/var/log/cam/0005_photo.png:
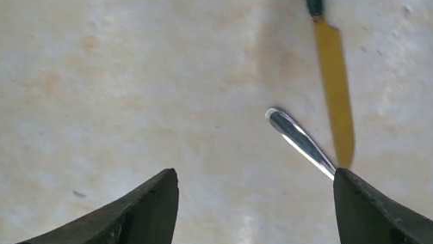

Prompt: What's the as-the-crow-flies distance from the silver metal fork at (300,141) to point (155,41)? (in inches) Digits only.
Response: 4.7

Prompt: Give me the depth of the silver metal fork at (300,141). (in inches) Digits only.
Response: 10.2

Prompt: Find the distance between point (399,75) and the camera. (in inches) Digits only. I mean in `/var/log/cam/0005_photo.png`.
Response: 8.8

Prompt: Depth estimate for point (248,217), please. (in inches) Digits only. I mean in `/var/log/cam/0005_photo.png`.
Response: 11.8

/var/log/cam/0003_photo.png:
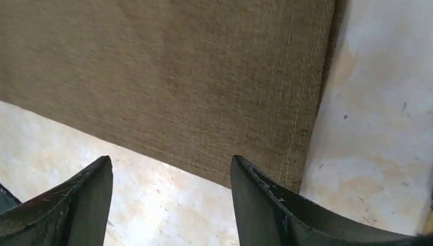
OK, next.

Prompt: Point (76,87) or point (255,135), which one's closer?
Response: point (255,135)

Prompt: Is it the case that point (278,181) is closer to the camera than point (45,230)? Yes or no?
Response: no

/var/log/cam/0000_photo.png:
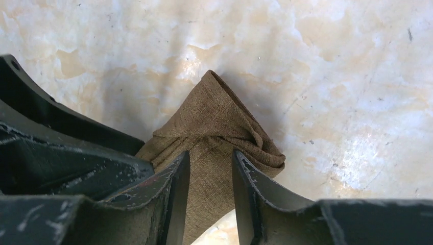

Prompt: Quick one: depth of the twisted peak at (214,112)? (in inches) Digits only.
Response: 6.1

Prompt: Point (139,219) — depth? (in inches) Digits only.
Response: 1.8

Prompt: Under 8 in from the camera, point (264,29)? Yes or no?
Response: yes

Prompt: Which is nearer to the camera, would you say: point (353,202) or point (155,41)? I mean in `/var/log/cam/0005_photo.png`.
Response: point (353,202)

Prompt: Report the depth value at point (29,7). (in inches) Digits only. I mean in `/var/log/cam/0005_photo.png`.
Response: 10.5

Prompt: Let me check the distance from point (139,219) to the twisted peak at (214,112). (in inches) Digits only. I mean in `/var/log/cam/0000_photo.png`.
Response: 4.4

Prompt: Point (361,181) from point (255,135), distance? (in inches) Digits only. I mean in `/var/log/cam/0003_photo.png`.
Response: 2.2

